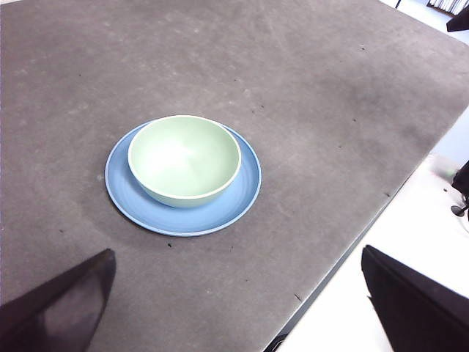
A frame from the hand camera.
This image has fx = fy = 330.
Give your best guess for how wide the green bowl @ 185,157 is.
Around 5.4 in across.

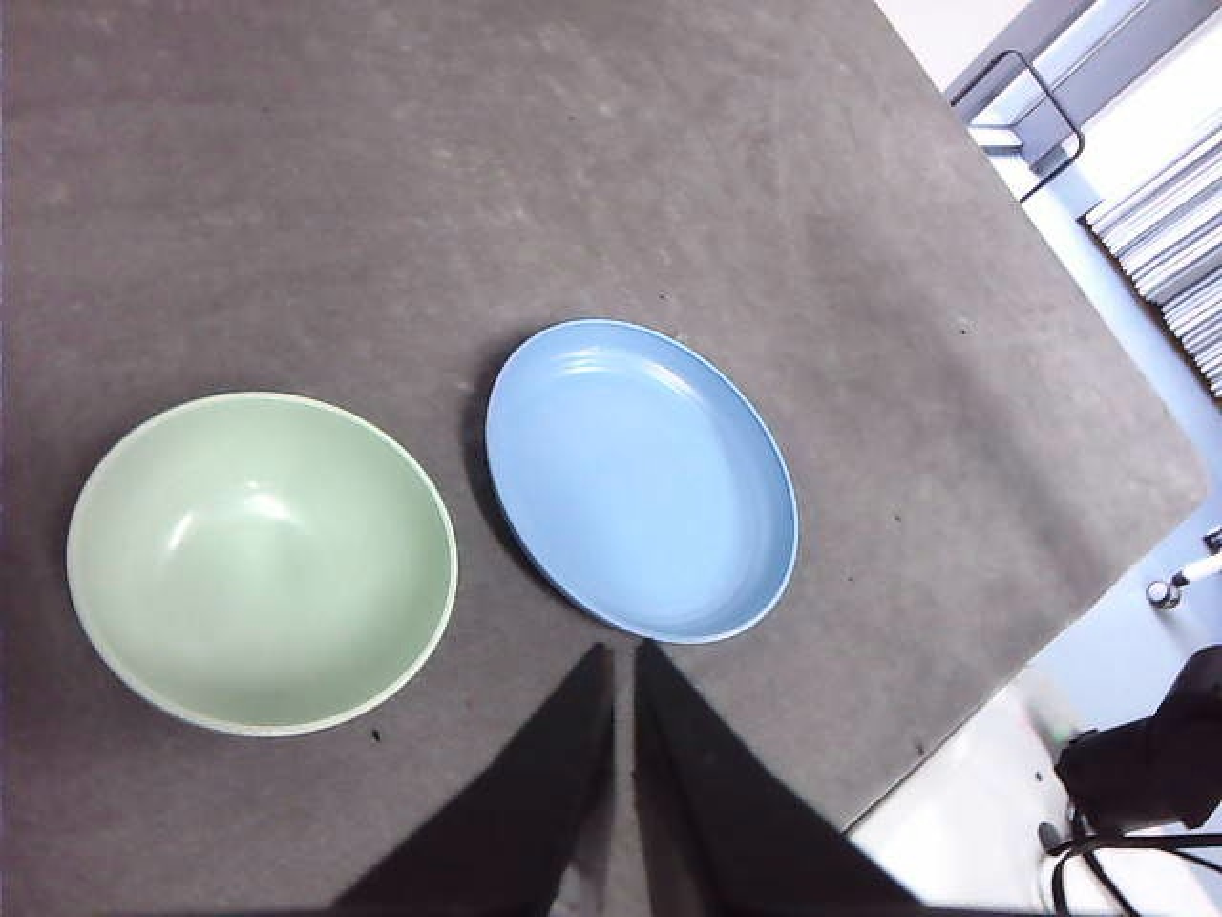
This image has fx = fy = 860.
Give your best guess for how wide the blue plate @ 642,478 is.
Around 7.8 in across.

